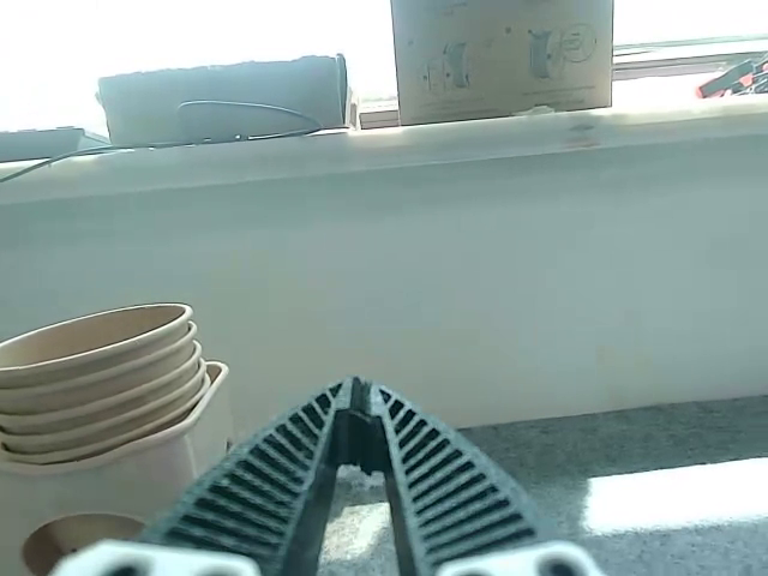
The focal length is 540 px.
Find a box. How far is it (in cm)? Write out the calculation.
Pixel: (475, 59)
Edge pixels: (396, 62), (611, 62)
Size in pixels = 611 − 396 = 215 px
True size ≈ 18.6 cm
Depth = focal length × true size ÷ size in pixels = 540 × 18.6 ÷ 215 = 46.7 cm
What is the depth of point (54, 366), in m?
0.172
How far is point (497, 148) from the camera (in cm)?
43.1
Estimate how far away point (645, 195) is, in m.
0.472
